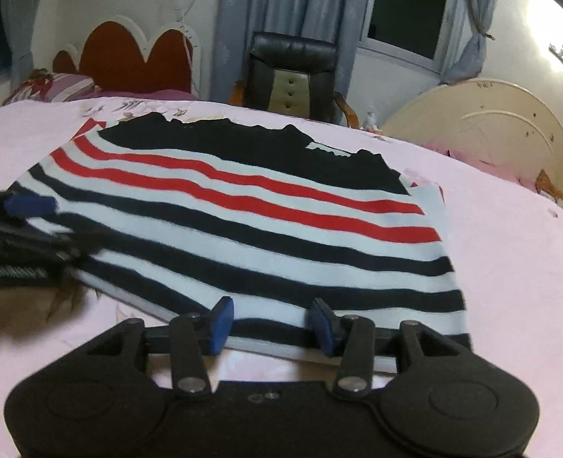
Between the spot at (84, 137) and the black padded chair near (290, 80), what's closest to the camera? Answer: the spot at (84, 137)
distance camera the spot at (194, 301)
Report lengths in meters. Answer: 0.144 m
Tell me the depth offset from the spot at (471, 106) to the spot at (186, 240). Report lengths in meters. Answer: -1.068 m
